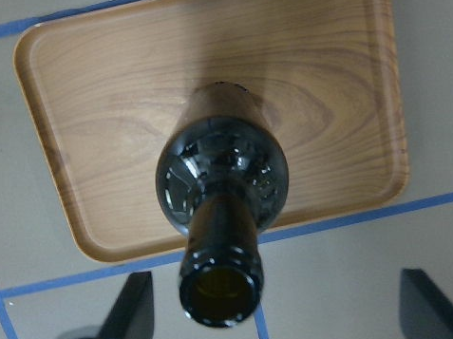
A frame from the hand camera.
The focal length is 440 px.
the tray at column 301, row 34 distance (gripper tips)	10.0 inches
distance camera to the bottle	8.1 inches
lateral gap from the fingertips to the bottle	Left: 0.8 inches
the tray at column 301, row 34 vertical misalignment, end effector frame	Up: 4.4 inches
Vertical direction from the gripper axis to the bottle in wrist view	Up
